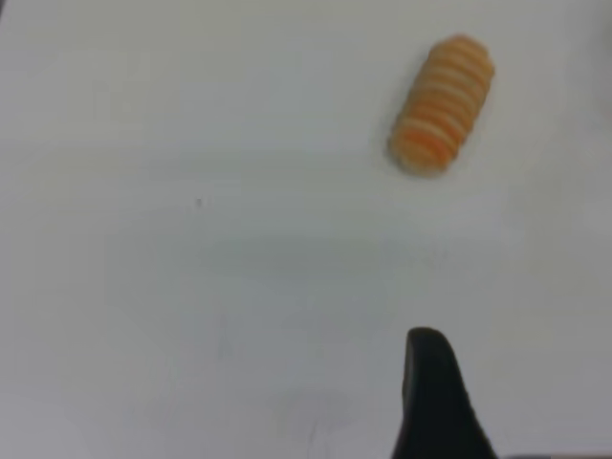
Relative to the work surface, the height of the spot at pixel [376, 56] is 0.0 centimeters.
